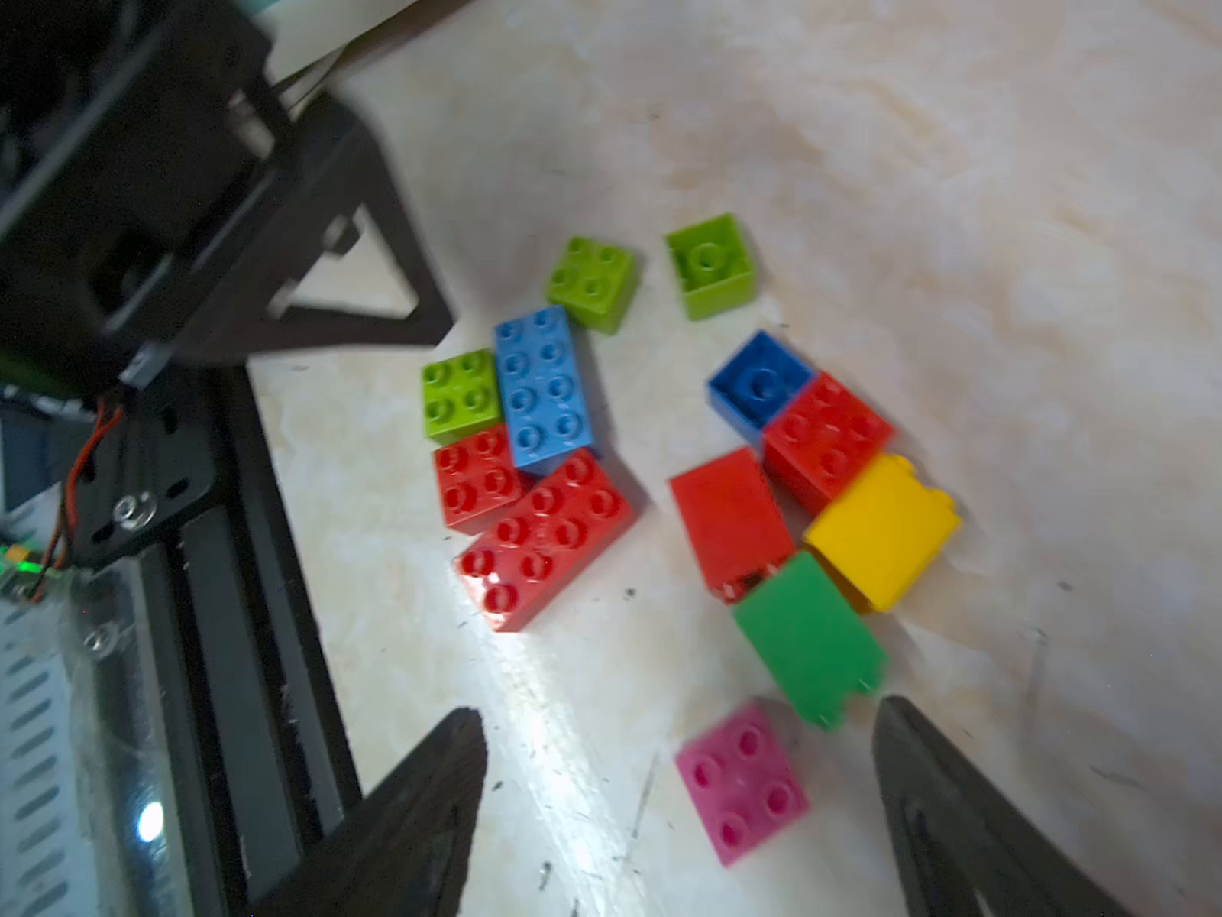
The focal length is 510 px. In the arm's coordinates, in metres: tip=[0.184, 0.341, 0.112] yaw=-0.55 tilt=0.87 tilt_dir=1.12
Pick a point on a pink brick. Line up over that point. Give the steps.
Pink brick: at (741, 781)
Spot straight below the gripper: (713, 706)
Gap right in the picture ≈ 0.009 m
Gap up in the picture ≈ -0.019 m
Picture right, in the arm's axes = (cos(yaw), sin(yaw)) = (cos(-0.55), sin(-0.55)) = (0.853, -0.523)
Picture up, in the arm's axes = (-sin(yaw), cos(yaw)) = (0.523, 0.853)
Move = gap right · picture right + gap up · picture up = 0.009 · (0.853, -0.523) + (-0.019) · (0.523, 0.853) = (-0.002, -0.021) m
New position = tip + move = (0.184, 0.341) + (-0.002, -0.021) = (0.182, 0.320) m
Distance to move = √((-0.002)² + (-0.021)²) = 0.021 m
Already lined up (within 0.02 m)? 0.021 ≥ 0.02, so no
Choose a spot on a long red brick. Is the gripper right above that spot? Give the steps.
Long red brick: at (544, 537)
Spot straight below the gripper: (713, 706)
Gap right in the picture ≈ -0.062 m
Gap up in the picture ≈ 0.053 m
Picture right, in the arm's axes = (cos(yaw), sin(yaw)) = (cos(-0.55), sin(-0.55)) = (0.853, -0.523)
Picture up, in the arm's axes = (-sin(yaw), cos(yaw)) = (0.523, 0.853)
Move = gap right · picture right + gap up · picture up = -0.062 · (0.853, -0.523) + 0.053 · (0.523, 0.853) = (-0.025, 0.078) m
New position = tip + move = (0.184, 0.341) + (-0.025, 0.078) = (0.159, 0.419) m
Distance to move = √((-0.025)² + 0.078²) = 0.082 m
Lined up (within 0.02 m)? 0.082 ≥ 0.02, so no
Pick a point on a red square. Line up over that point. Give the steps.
Red square: at (477, 477)
Spot straight below the gripper: (713, 706)
Gap right in the picture ≈ -0.091 m
Gap up in the picture ≈ 0.076 m
Picture right, in the arm's axes = (cos(yaw), sin(yaw)) = (cos(-0.55), sin(-0.55)) = (0.853, -0.523)
Picture up, in the arm's axes = (-sin(yaw), cos(yaw)) = (0.523, 0.853)
Move = gap right · picture right + gap up · picture up = -0.091 · (0.853, -0.523) + 0.076 · (0.523, 0.853) = (-0.038, 0.112) m
New position = tip + move = (0.184, 0.341) + (-0.038, 0.112) = (0.146, 0.453) m
Distance to move = √((-0.038)² + 0.112²) = 0.118 m
Already lined up (within 0.02 m)? 0.118 ≥ 0.02, so no
